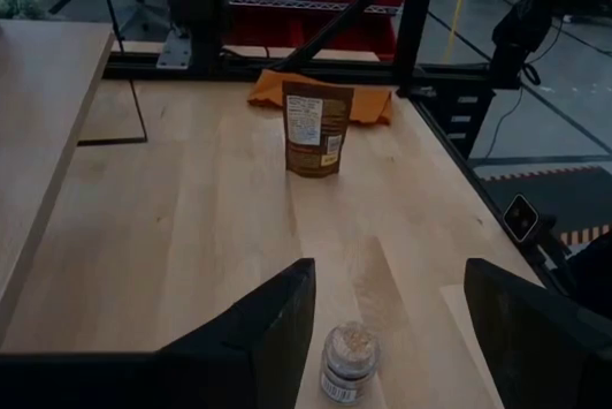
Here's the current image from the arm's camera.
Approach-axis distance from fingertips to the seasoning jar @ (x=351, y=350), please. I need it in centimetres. 10.9cm ahead.
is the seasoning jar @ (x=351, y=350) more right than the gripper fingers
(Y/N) N.
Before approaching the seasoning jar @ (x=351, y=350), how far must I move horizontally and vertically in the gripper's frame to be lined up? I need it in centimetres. Go 1.5cm to the left and 12.0cm down.
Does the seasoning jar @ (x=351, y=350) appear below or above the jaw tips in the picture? In the picture, the seasoning jar @ (x=351, y=350) is below the jaw tips.
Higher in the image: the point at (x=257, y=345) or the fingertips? The fingertips are higher in the image.
